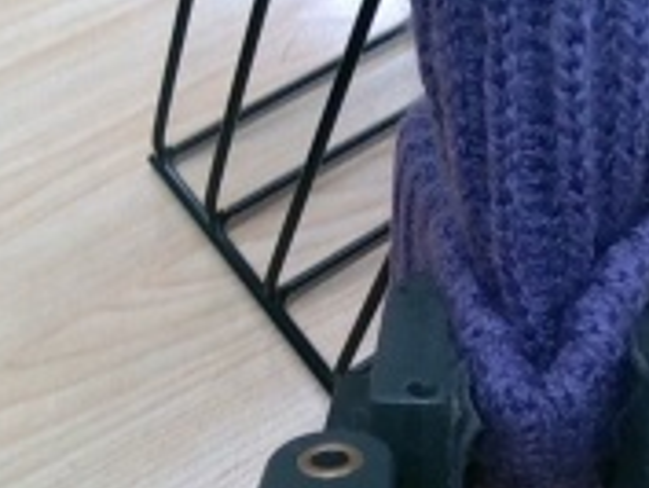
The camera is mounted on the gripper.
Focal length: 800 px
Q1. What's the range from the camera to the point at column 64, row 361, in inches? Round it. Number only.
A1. 8

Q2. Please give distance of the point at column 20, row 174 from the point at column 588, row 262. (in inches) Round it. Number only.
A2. 8

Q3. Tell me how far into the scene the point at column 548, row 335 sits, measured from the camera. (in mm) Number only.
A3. 83

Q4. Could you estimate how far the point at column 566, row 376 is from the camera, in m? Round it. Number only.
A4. 0.08

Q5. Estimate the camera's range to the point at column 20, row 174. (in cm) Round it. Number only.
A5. 25

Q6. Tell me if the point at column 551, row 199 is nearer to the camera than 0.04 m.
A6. Nope

